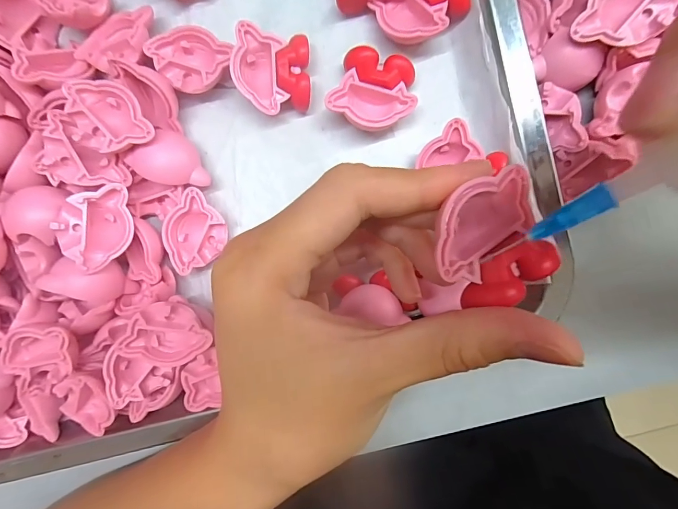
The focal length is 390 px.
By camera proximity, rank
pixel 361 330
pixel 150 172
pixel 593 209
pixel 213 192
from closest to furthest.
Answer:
1. pixel 593 209
2. pixel 361 330
3. pixel 150 172
4. pixel 213 192

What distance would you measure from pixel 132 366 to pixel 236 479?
8.4 centimetres

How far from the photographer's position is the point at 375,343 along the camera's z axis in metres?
0.11

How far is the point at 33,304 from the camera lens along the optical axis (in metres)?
0.18

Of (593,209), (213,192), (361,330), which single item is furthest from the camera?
(213,192)

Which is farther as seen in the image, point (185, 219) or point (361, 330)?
point (185, 219)

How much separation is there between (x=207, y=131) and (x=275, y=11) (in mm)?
63

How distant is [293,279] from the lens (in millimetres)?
107

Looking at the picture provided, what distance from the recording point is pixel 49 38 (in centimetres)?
17.8

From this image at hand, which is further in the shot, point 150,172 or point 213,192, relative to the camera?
point 213,192

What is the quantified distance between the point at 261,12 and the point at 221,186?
8.2 centimetres

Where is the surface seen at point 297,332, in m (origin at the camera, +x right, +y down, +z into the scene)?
(-0.011, 0.022, 0.109)

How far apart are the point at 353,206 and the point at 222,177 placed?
0.11m

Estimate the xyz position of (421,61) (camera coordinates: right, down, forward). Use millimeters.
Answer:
(39, -90, 180)

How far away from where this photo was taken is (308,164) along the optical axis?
0.608ft

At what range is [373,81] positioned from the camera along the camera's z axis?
0.544 feet

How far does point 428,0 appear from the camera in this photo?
15.9cm

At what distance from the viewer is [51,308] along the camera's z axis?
185mm

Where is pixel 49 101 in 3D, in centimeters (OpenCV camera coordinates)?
(-12.4, -6.6, 16.5)

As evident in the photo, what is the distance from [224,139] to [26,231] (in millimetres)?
91

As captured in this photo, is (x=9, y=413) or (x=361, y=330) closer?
(x=361, y=330)

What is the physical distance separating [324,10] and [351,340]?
0.15 m

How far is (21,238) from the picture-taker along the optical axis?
16.2 cm
